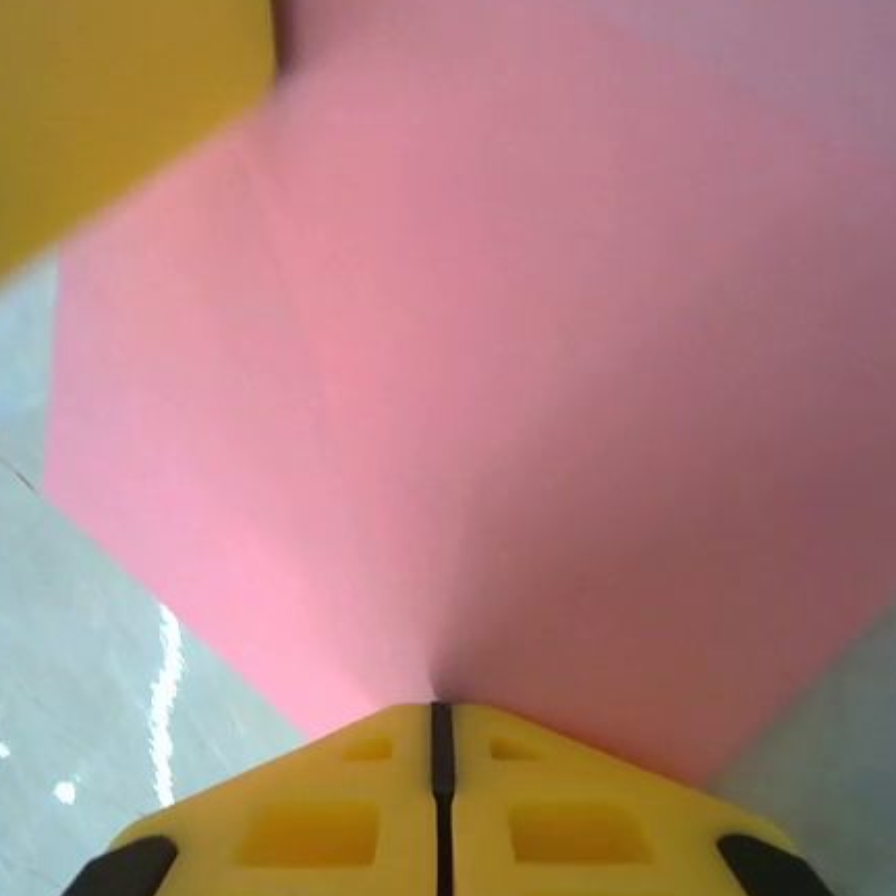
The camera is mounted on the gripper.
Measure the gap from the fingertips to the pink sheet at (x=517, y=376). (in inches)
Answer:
Approximately 1.8 inches.
